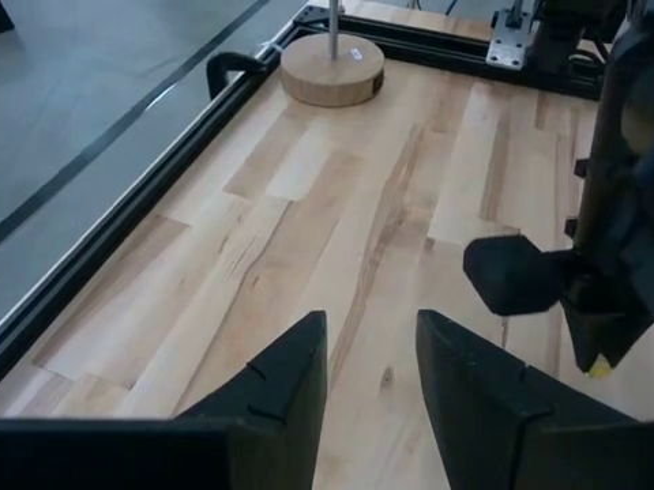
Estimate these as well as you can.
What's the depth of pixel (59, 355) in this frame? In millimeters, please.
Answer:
352 mm
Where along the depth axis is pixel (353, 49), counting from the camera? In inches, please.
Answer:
23.9 in
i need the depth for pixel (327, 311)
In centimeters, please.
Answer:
38.1 cm
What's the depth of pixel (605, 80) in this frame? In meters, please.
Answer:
0.236 m
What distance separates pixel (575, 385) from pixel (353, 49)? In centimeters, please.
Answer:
49.1 cm
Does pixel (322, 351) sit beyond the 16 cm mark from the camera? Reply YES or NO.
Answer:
NO
